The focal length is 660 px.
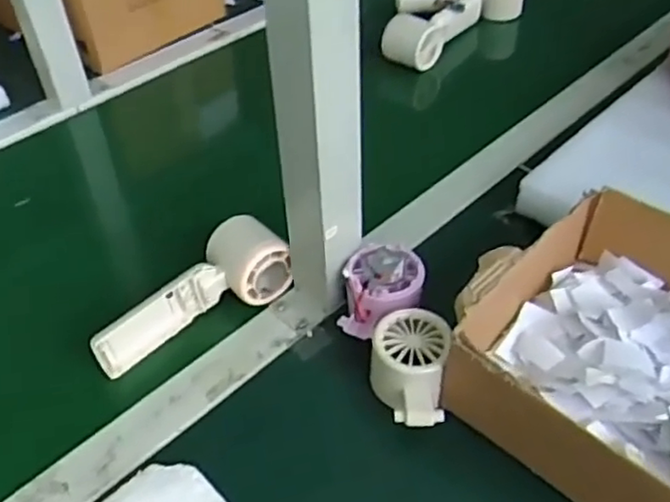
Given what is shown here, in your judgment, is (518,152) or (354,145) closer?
(354,145)

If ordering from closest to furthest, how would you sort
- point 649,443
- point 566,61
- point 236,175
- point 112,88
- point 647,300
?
point 649,443, point 647,300, point 112,88, point 236,175, point 566,61

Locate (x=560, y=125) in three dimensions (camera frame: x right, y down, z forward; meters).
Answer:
(0.224, -0.126, 0.668)

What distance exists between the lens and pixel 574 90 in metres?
0.706

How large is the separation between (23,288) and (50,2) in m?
0.348

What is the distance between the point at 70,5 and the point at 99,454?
541mm

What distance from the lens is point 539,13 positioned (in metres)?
1.063

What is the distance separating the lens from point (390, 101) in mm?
829

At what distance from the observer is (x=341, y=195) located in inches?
18.06

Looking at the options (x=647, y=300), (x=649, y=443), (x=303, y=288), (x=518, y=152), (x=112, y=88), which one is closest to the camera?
(x=649, y=443)

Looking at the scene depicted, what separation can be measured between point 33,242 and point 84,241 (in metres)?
0.064

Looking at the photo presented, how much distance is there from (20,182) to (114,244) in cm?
15.6

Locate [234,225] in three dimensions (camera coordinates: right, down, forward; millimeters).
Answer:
(-80, -20, 525)

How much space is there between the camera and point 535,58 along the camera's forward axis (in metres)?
1.091

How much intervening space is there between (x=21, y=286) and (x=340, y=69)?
58.8 cm

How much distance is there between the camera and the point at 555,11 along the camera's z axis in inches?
41.37

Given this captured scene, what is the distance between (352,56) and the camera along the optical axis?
1.299 ft

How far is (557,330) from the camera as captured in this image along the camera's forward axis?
0.475m

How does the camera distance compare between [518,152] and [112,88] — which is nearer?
[518,152]

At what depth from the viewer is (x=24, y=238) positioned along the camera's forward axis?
790 mm

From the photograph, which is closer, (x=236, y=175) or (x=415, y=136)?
(x=415, y=136)

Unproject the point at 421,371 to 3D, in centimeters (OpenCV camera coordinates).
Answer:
(5.5, 7.7, 43.1)

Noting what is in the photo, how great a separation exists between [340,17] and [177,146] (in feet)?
1.882
